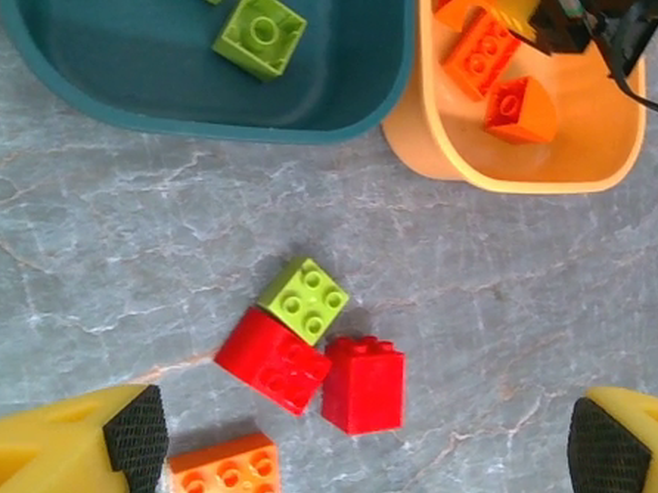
(1) The orange lego @ <224, 484> would fall on which page of a book spread, right or left, if the image is printed mirrored?
Solution: right
(2) If the picture were mirrored top-to-bottom, would the orange lego @ <224, 484> then sit nearer the top edge than the red lego @ <260, 353>?
Solution: yes
